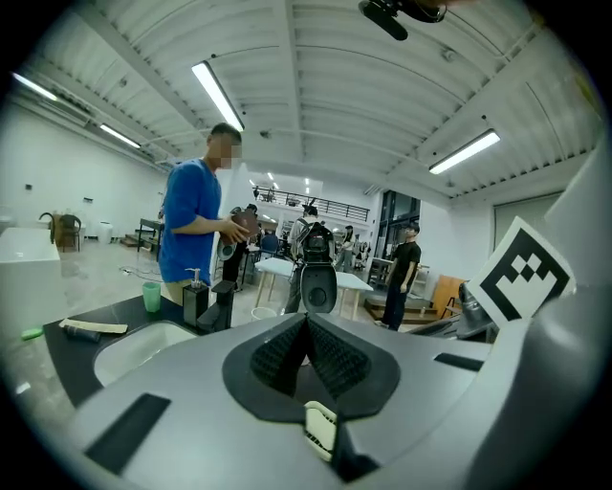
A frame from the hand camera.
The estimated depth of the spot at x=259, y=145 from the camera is 280.4 centimetres.
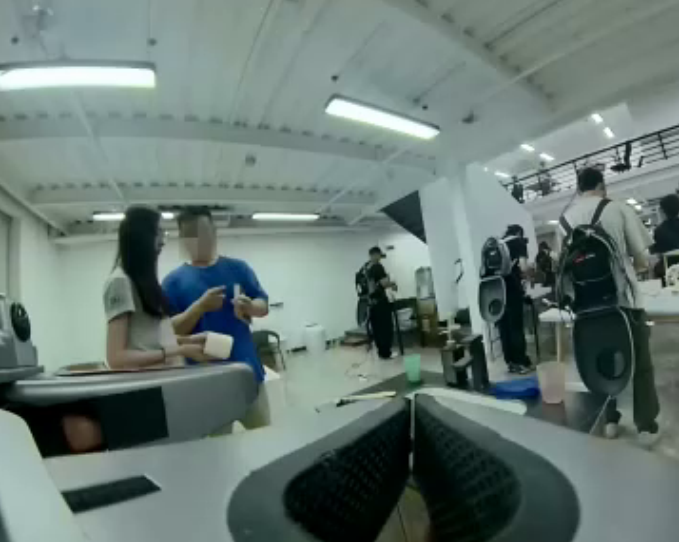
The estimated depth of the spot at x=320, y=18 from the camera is 163.0 centimetres.
